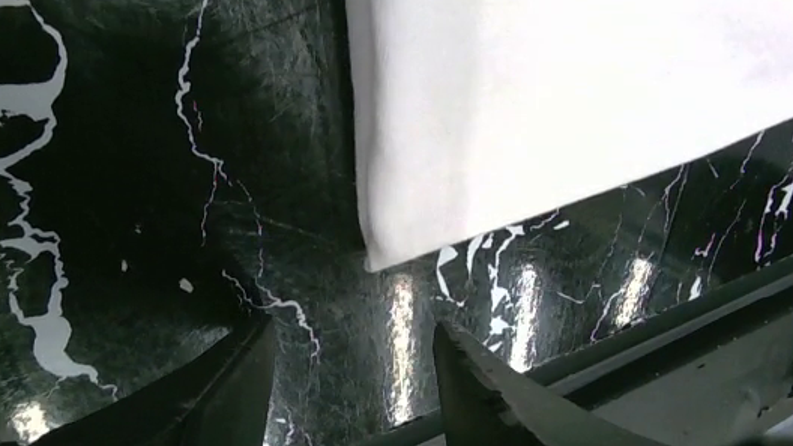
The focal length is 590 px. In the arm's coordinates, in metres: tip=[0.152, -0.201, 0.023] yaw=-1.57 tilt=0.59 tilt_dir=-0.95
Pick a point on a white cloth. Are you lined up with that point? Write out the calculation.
White cloth: pixel (557, 47)
Spot straight below the gripper: (328, 304)
Error right in the image ≈ 0.054 m
Error up in the image ≈ 0.066 m
Image right, in the arm's axes = (cos(yaw), sin(yaw)) = (cos(-1.57), sin(-1.57)) = (0.001, -1.000)
Image up, in the arm's axes = (-sin(yaw), cos(yaw)) = (1.000, 0.001)
Move = error right * image right + error up * image up = 0.054 * (0.001, -1.000) + 0.066 * (1.000, 0.001) = (0.066, -0.054) m
Target = tip + move = (0.152, -0.201) + (0.066, -0.054) = (0.218, -0.255) m
Length of the move = sqrt(0.066^2 + (-0.054)^2) = 0.085 m
Lined up (within 0.02 m)? 0.085 >= 0.02, so no
